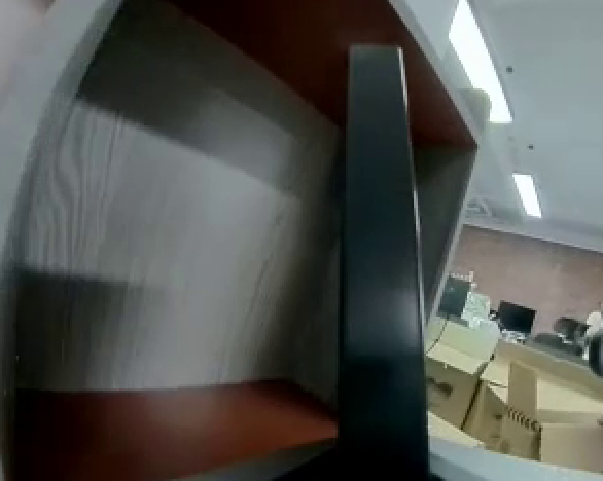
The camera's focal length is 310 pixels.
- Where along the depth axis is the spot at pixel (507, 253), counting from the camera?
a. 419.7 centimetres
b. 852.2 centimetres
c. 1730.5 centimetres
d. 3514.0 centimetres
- a.
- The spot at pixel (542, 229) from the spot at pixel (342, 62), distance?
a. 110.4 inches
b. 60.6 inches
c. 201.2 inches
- c.
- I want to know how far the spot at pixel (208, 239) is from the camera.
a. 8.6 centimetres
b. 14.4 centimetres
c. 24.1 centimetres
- c.
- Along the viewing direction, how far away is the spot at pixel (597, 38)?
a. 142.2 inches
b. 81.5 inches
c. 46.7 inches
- c.
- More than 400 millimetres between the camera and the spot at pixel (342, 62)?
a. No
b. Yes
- a.
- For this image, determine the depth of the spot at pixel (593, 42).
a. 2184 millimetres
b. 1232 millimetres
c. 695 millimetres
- b.
